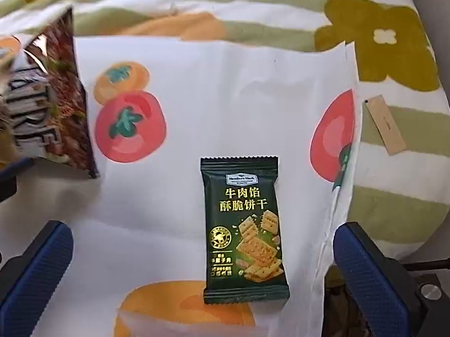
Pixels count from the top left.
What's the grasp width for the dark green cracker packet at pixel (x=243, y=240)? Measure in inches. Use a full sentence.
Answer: For the dark green cracker packet at pixel (x=243, y=240), the width is 1.8 in.
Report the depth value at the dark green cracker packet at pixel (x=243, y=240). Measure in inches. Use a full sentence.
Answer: The camera depth at the dark green cracker packet at pixel (x=243, y=240) is 7.3 in.
